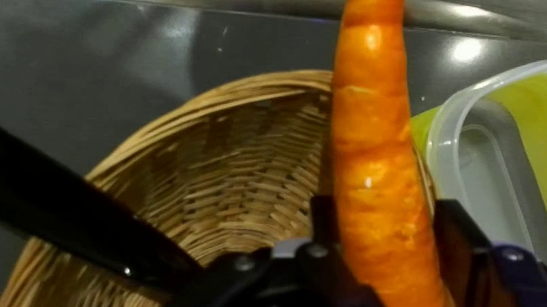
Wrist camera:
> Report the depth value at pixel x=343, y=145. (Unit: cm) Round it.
16 cm.
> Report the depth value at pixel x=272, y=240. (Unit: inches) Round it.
9 in.
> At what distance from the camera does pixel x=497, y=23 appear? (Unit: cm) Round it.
42 cm.
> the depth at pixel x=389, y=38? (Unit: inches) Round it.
6 in.
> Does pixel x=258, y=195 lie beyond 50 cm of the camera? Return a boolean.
False
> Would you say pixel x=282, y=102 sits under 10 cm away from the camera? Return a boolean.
False
